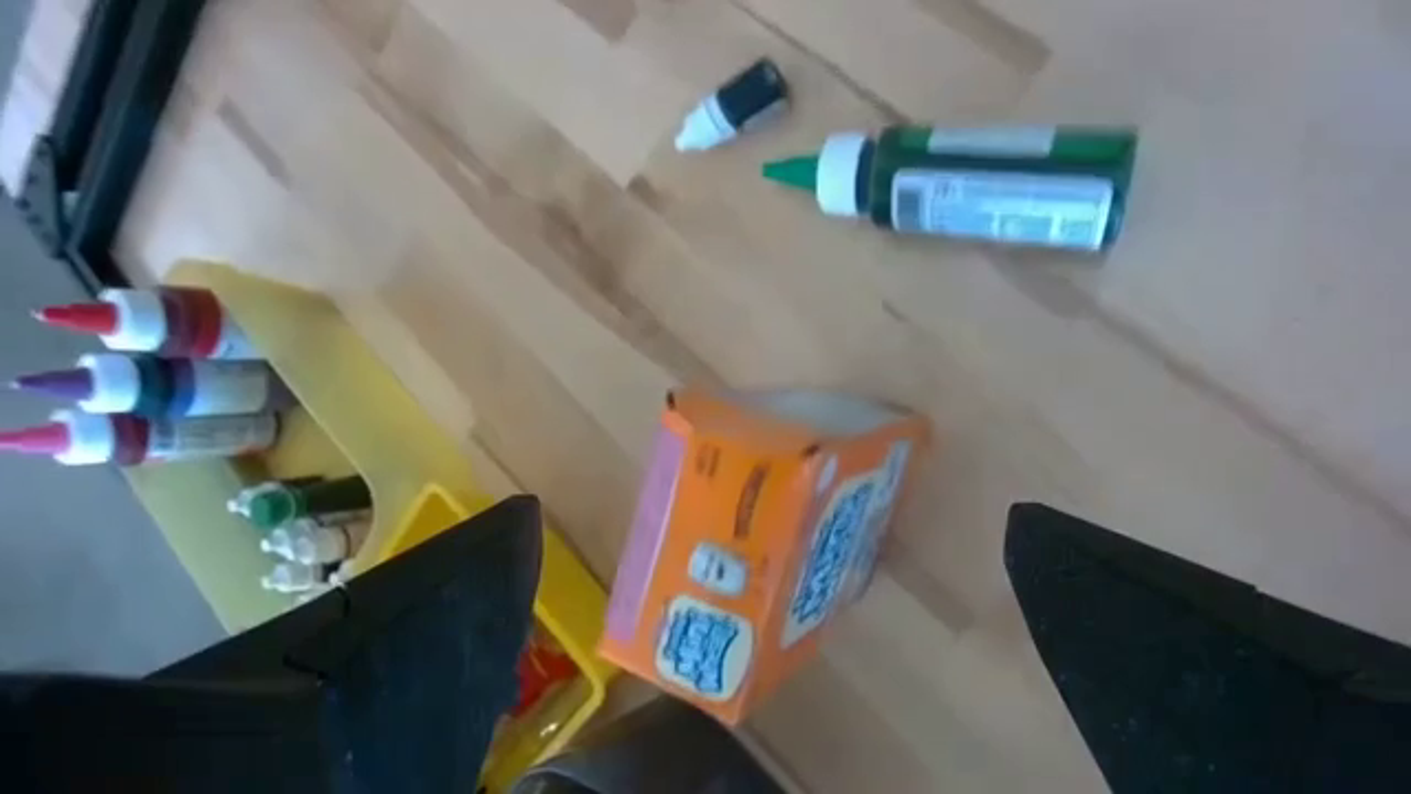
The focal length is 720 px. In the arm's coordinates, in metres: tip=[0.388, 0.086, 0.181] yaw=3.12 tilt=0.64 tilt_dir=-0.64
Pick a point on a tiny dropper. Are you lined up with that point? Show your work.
Tiny dropper: at (733, 104)
Going straight down, the gripper lands at: (986, 457)
Error right in the picture: about -0.086 m
Error up in the picture: about 0.133 m
Picture right, in the arm's axes = (cos(yaw), sin(yaw)) = (cos(3.12), sin(3.12)) = (-1.000, 0.022)
Picture up, in the arm's axes = (-sin(yaw), cos(yaw)) = (-0.022, -1.000)
Move = error right * picture right + error up * picture up = -0.086 * (-1.000, 0.022) + 0.133 * (-0.022, -1.000) = (0.083, -0.135) m
Goal = tip + move = (0.388, 0.086) + (0.083, -0.135) = (0.471, -0.049) m
Distance to move = sqrt(0.083^2 + (-0.135)^2) = 0.158 m
Lined up (within 0.02 m)? 0.158 >= 0.02, so no
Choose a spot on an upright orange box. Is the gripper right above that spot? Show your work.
Upright orange box: at (759, 550)
Going straight down, the gripper lands at: (986, 457)
Error right in the picture: about -0.026 m
Error up in the picture: about -0.014 m
Picture right, in the arm's axes = (cos(yaw), sin(yaw)) = (cos(3.12), sin(3.12)) = (-1.000, 0.022)
Picture up, in the arm's axes = (-sin(yaw), cos(yaw)) = (-0.022, -1.000)
Move = error right * picture right + error up * picture up = -0.026 * (-1.000, 0.022) + (-0.014) * (-0.022, -1.000) = (0.026, 0.013) m
Goal = tip + move = (0.388, 0.086) + (0.026, 0.013) = (0.414, 0.099) m
Distance to move = sqrt(0.026^2 + 0.013^2) = 0.029 m
Lined up (within 0.02 m)? 0.029 >= 0.02, so no
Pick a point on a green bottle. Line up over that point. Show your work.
Green bottle: at (984, 181)
Going straight down, the gripper lands at: (986, 457)
Error right in the picture: about 0.006 m
Error up in the picture: about 0.087 m
Picture right, in the arm's axes = (cos(yaw), sin(yaw)) = (cos(3.12), sin(3.12)) = (-1.000, 0.022)
Picture up, in the arm's axes = (-sin(yaw), cos(yaw)) = (-0.022, -1.000)
Move = error right * picture right + error up * picture up = 0.006 * (-1.000, 0.022) + 0.087 * (-0.022, -1.000) = (-0.008, -0.087) m
Goal = tip + move = (0.388, 0.086) + (-0.008, -0.087) = (0.380, -0.001) m
Distance to move = sqrt((-0.008)^2 + (-0.087)^2) = 0.087 m
Lined up before moving (within 0.02 m)? 0.087 >= 0.02, so no
